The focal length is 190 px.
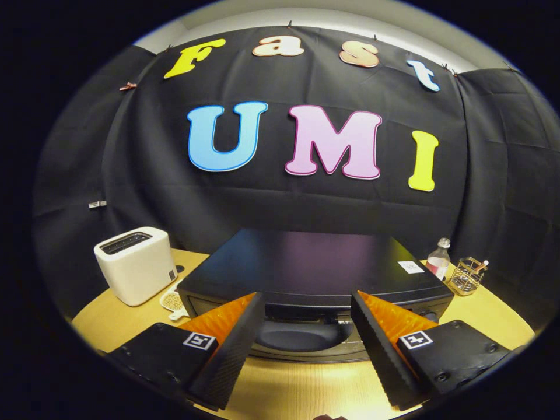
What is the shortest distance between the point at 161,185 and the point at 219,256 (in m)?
0.594

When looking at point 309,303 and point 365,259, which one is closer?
point 309,303

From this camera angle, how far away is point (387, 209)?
2.183 feet

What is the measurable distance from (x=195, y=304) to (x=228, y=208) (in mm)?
523

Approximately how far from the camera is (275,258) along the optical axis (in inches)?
9.79

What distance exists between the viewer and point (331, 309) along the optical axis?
0.144 m

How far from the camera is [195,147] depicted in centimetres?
63.0

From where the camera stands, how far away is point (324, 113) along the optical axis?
1.972 feet

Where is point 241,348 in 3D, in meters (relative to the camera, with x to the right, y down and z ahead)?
(-0.025, 0.085, 0.076)

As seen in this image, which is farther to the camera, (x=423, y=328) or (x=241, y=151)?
(x=241, y=151)

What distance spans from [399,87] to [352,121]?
37.1 cm

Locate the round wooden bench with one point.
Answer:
[290, 388]

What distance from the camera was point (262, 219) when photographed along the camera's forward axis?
0.678m

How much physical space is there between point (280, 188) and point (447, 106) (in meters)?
1.024

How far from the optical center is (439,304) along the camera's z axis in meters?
0.130

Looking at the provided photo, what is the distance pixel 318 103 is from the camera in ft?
1.953

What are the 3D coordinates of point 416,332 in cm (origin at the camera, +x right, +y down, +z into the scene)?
(6.6, 7.1, 5.8)

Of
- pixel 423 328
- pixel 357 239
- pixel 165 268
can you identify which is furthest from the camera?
pixel 165 268
